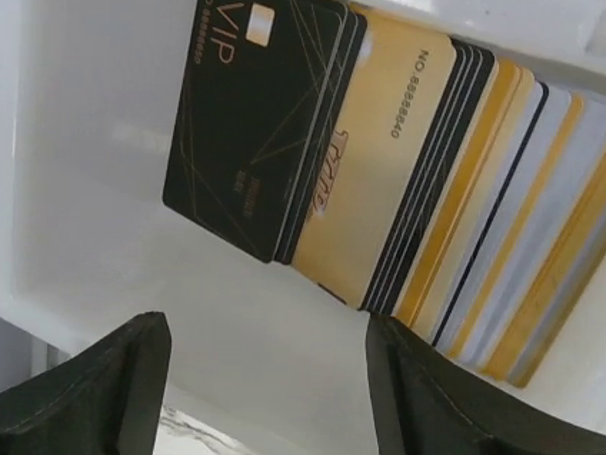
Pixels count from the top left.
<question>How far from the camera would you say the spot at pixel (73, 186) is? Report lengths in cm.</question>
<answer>16.5 centimetres</answer>
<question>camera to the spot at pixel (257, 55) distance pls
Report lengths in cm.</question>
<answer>17.8 centimetres</answer>
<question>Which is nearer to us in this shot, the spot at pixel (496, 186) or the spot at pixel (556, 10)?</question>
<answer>the spot at pixel (556, 10)</answer>
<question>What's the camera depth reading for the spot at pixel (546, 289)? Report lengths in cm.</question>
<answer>14.8 centimetres</answer>
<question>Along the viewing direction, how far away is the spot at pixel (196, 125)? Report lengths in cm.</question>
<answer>19.6 centimetres</answer>
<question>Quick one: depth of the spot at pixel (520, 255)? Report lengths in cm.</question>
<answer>14.8 centimetres</answer>
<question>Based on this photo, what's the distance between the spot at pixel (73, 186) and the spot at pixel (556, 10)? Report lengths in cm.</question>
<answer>13.3 centimetres</answer>
